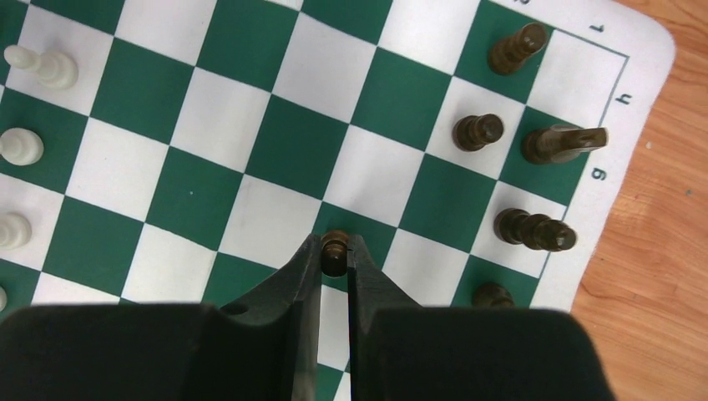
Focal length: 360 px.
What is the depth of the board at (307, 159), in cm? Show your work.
Physical span ≈ 27.1 cm
Opposite edges: (42, 159), (629, 159)
Apparent span = 629 - 42 = 587 px
Depth = focal length × physical span / apparent span = 360 × 27.1 / 587 = 16.6 cm
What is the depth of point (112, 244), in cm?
16.2
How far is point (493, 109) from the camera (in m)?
0.17
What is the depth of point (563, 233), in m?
0.13
